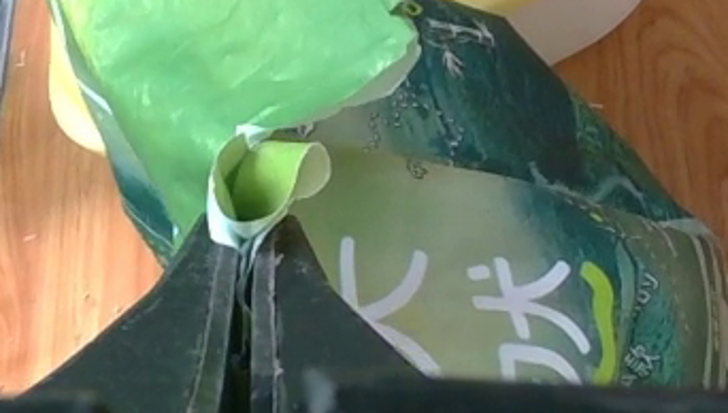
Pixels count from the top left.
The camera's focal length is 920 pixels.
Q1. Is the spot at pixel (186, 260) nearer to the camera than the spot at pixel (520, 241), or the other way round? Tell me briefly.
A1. The spot at pixel (186, 260), by the look of it.

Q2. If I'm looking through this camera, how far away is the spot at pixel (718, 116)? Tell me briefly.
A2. Its depth is about 33.3 cm.

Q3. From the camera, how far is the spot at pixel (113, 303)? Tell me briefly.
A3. Estimated at 43.7 cm.

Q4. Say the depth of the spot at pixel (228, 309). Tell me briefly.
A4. Around 10.1 cm.

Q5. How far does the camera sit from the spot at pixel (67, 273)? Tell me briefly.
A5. Approximately 46.2 cm.

